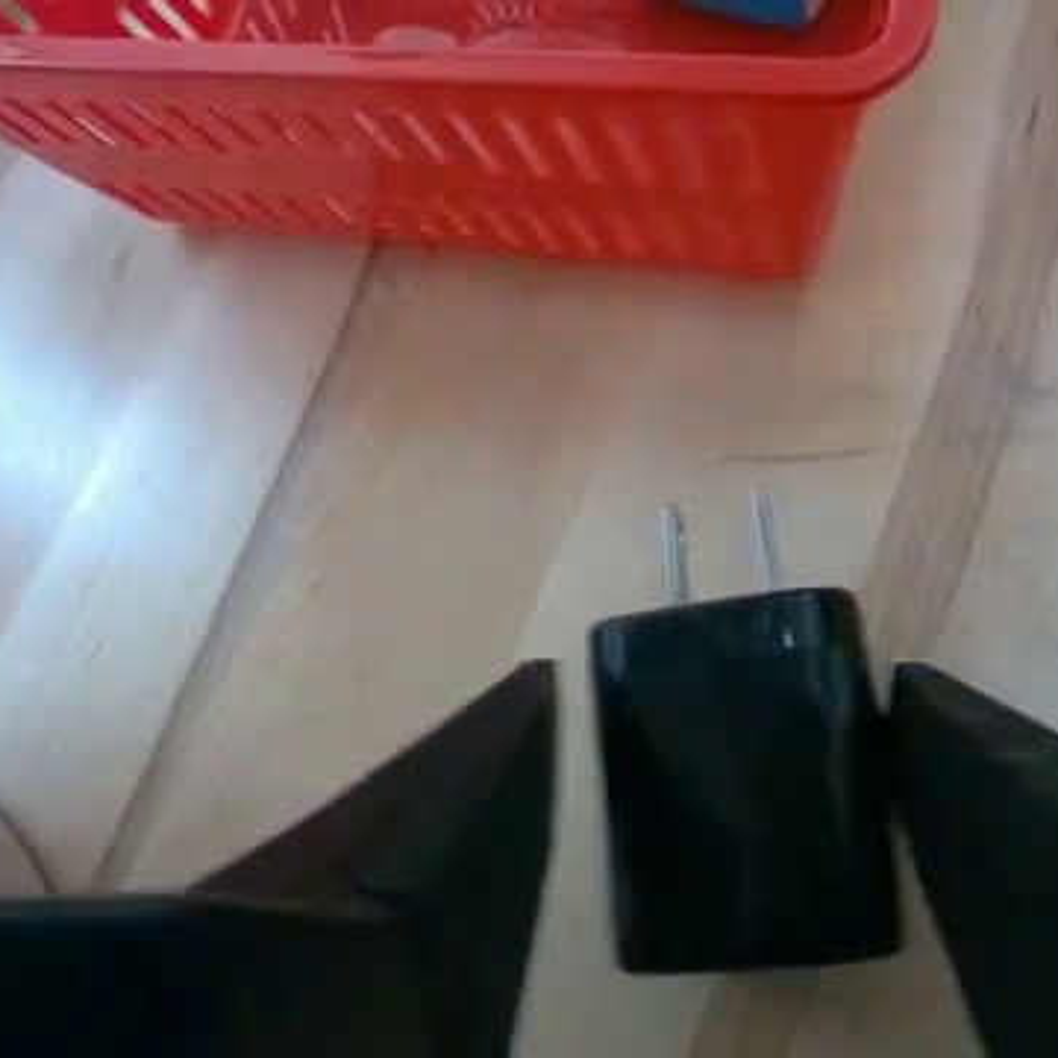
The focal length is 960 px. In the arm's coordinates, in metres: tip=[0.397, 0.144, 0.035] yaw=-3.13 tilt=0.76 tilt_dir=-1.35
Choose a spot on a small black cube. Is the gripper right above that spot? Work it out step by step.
Small black cube: pixel (742, 780)
Spot straight below the gripper: (727, 704)
Gap right in the picture ≈ 0.002 m
Gap up in the picture ≈ -0.010 m
Picture right, in the arm's axes = (cos(yaw), sin(yaw)) = (cos(-3.13), sin(-3.13)) = (-1.000, -0.012)
Picture up, in the arm's axes = (-sin(yaw), cos(yaw)) = (0.012, -1.000)
Move = gap right * picture right + gap up * picture up = 0.002 * (-1.000, -0.012) + (-0.010) * (0.012, -1.000) = (-0.002, 0.010) m
Goal = tip + move = (0.397, 0.144) + (-0.002, 0.010) = (0.395, 0.154) m
Length of the move = sqrt((-0.002)^2 + 0.010^2) = 0.010 m
Lined up (within 0.02 m)? 0.010 < 0.02, so yes
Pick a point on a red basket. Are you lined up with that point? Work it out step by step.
Red basket: pixel (368, 133)
Spot straight below the gripper: (727, 704)
Gap right in the picture ≈ -0.044 m
Gap up in the picture ≈ 0.075 m
Picture right, in the arm's axes = (cos(yaw), sin(yaw)) = (cos(-3.13), sin(-3.13)) = (-1.000, -0.012)
Picture up, in the arm's axes = (-sin(yaw), cos(yaw)) = (0.012, -1.000)
Move = gap right * picture right + gap up * picture up = -0.044 * (-1.000, -0.012) + 0.075 * (0.012, -1.000) = (0.045, -0.074) m
Goal = tip + move = (0.397, 0.144) + (0.045, -0.074) = (0.442, 0.070) m
Length of the move = sqrt(0.045^2 + (-0.074)^2) = 0.087 m
Lined up (within 0.02 m)? 0.087 >= 0.02, so no
